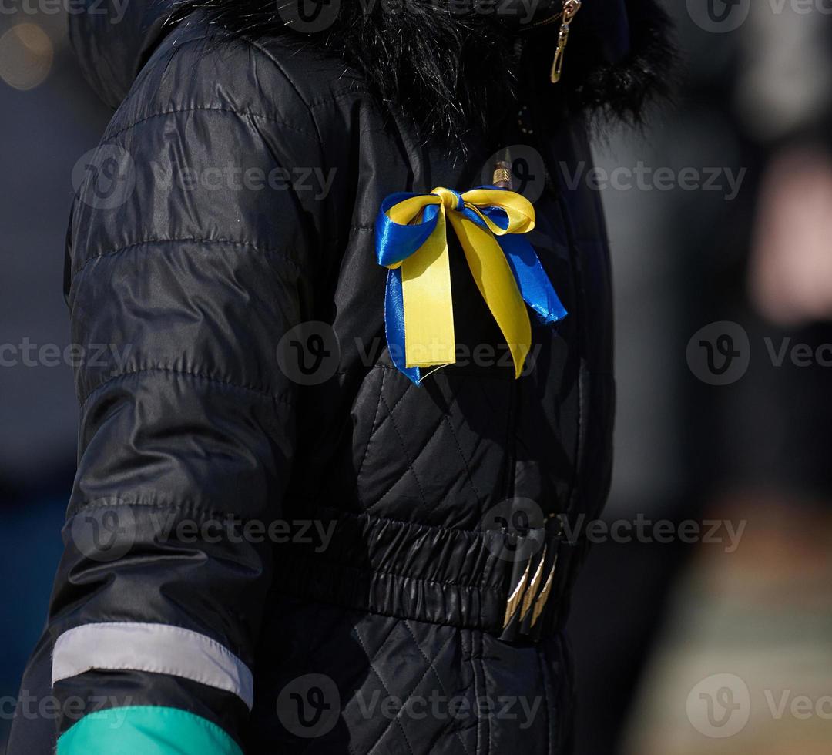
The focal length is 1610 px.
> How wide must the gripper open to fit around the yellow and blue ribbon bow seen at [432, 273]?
approx. 5 inches
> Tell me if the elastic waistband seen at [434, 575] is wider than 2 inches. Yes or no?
yes
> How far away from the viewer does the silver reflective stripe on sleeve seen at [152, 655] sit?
approx. 35 inches
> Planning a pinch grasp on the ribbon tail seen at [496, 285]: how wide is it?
approx. 1 inch
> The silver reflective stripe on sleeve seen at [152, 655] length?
approx. 4 inches
